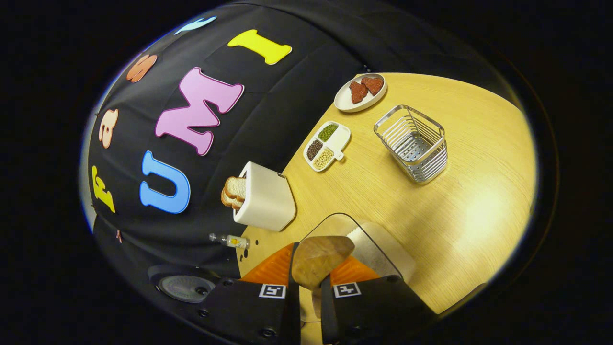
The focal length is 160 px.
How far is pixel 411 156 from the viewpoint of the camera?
0.760ft

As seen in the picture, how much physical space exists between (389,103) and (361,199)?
0.995 feet

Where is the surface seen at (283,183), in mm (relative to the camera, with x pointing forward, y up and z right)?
(503, -29, -81)

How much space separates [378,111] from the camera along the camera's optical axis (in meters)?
0.355

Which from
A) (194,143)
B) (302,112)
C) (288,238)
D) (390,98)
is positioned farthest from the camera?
(302,112)

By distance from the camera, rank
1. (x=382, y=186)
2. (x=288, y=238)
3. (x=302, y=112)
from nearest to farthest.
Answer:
(x=382, y=186)
(x=288, y=238)
(x=302, y=112)

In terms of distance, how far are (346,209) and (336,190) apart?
63 millimetres

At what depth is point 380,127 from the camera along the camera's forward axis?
0.332 metres

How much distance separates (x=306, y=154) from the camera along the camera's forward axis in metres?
0.521

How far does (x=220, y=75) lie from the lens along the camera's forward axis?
0.415 metres

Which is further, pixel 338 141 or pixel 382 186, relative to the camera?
pixel 338 141

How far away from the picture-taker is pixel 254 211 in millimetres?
369

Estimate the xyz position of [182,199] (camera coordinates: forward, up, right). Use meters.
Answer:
(0.546, -0.128, -0.603)

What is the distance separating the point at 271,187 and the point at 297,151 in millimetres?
231

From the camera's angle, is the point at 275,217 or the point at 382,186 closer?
the point at 382,186

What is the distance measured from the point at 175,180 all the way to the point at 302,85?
76.5cm

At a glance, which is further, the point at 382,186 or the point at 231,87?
the point at 231,87

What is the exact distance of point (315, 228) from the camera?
0.359 metres

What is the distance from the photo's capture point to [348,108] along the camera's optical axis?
1.470 ft

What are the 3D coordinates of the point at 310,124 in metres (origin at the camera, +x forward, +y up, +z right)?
(0.681, 0.274, 0.012)

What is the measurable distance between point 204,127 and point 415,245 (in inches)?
29.65

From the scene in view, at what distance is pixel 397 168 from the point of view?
26.7 centimetres

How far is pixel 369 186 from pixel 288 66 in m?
0.659
